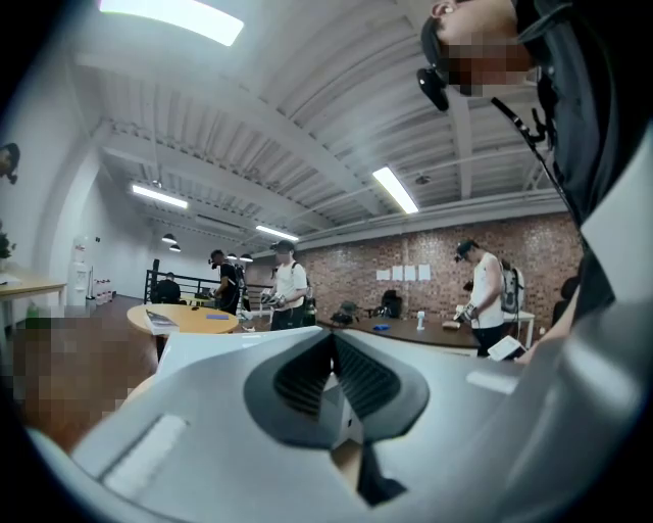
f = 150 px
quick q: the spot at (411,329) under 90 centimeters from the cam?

No

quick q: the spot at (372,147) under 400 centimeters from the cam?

Yes

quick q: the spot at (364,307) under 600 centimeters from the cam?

Yes

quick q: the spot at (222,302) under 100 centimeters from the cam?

No

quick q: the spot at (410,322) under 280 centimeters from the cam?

Yes

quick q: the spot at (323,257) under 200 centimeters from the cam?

No

